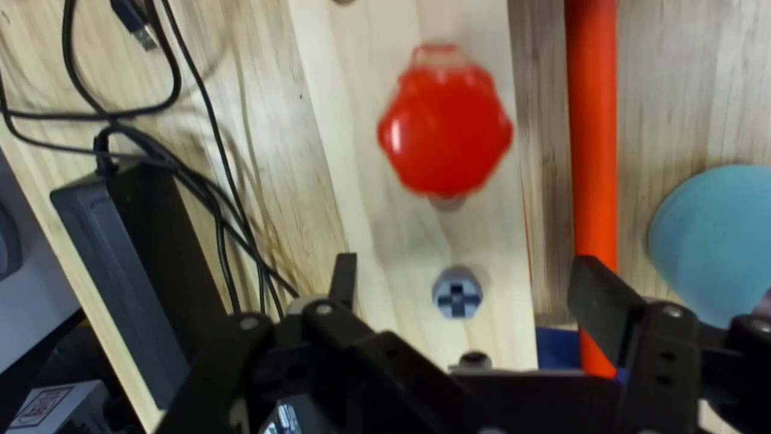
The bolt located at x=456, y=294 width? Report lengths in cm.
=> about 1.9 cm
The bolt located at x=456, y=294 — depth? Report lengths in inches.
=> about 6.8 in
